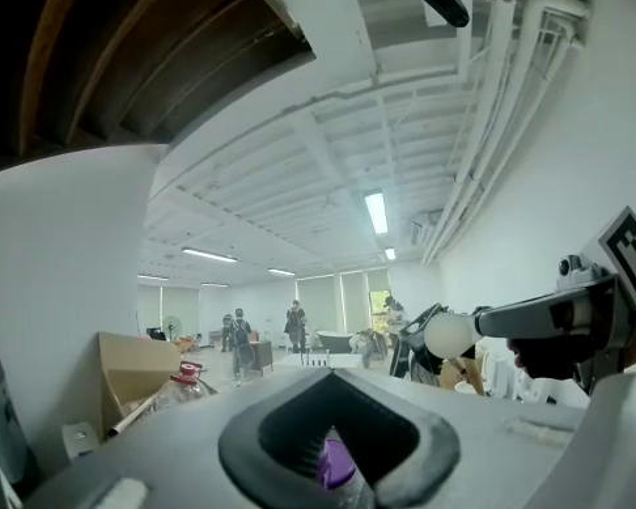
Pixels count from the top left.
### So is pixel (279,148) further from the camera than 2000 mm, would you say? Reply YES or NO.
NO

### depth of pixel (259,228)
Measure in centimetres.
Maybe 319.7 cm.

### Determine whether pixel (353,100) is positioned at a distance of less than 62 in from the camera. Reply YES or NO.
YES

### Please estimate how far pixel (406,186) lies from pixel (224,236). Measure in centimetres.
It comes to 297.8 cm.

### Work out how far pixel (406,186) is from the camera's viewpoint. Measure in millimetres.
Close to 2294 mm.

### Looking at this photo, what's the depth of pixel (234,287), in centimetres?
526.8 cm, roughly.

